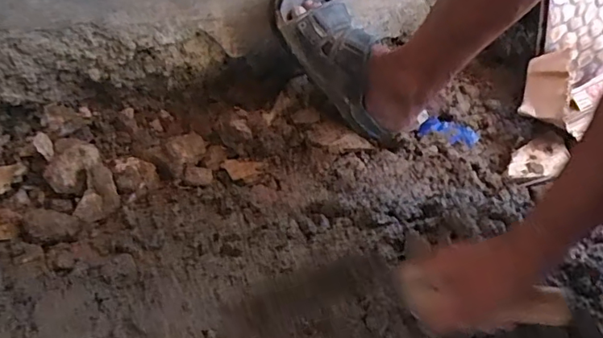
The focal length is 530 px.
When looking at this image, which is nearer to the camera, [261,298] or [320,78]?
[261,298]

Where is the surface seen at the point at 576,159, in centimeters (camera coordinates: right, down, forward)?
(20.3, -0.7, 39.1)

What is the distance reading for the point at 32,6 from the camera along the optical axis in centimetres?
61.7

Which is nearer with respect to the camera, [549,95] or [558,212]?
[558,212]

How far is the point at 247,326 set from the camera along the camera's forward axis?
51.3cm

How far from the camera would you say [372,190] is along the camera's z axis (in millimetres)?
683

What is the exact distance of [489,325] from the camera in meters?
0.444

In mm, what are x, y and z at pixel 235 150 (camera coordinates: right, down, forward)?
(-92, -27, 747)

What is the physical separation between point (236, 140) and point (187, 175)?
0.087m

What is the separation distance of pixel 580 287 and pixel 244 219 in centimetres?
35.5

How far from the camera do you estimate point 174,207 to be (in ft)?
2.160

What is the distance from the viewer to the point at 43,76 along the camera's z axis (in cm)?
69.2

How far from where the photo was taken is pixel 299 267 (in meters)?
0.561

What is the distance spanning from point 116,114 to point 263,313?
0.388 metres

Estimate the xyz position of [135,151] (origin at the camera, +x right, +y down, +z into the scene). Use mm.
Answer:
(-228, -24, 729)

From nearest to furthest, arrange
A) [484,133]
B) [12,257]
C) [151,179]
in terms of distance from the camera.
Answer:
[12,257] → [151,179] → [484,133]

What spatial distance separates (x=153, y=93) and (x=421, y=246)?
43.9 centimetres

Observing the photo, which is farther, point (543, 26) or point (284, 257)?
point (543, 26)

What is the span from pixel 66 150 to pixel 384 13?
0.490 m

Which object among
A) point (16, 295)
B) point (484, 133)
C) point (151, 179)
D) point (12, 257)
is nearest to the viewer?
point (16, 295)

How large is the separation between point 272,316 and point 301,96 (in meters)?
0.351

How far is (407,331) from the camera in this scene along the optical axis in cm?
51.4

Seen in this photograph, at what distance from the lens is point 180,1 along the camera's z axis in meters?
0.677
